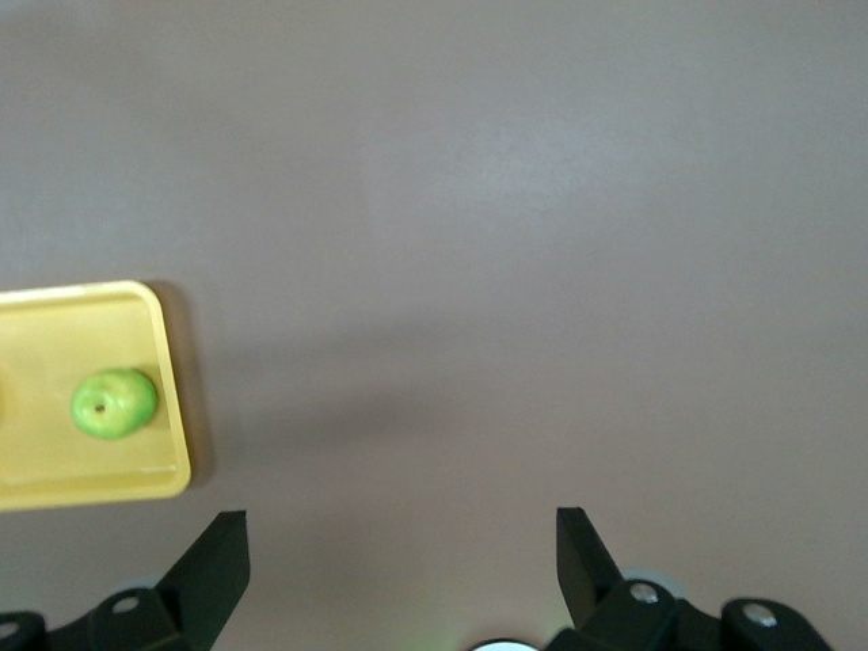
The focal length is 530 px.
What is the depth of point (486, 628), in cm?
68.0
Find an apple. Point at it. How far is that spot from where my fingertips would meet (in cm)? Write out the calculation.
Where the fingertips would meet: pixel (402, 518), depth ≈ 16.4 cm
Apple: pixel (115, 402), depth ≈ 57.3 cm
Forward = object depth − fingertip depth = 57.3 − 16.4 = 40.9 cm
Right of the fingertips ≈ -34.3 cm
Down from the fingertips ≈ 2.2 cm
Distance = √(forward² + right² + down²) = √(40.9² + (-34.3)² + 2.2²) = 53.4 cm
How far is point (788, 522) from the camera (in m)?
0.642
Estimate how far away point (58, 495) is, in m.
0.640
